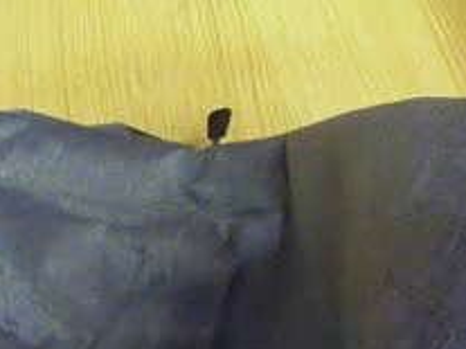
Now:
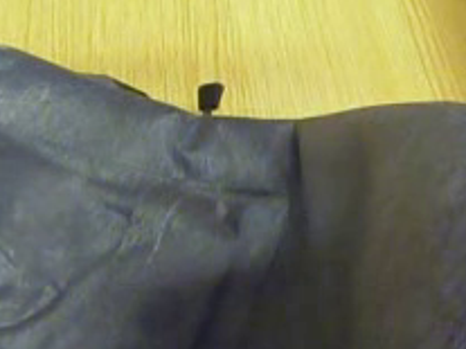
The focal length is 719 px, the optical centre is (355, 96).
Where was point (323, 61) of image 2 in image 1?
[357, 86]
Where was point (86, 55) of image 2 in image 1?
[123, 102]
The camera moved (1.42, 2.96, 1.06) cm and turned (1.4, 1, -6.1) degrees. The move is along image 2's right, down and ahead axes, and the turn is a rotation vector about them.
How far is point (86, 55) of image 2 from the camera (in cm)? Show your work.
Match in image 1: (123, 102)
Lens distortion: too large to triangulate
Depth by eye ~ 43.0 cm
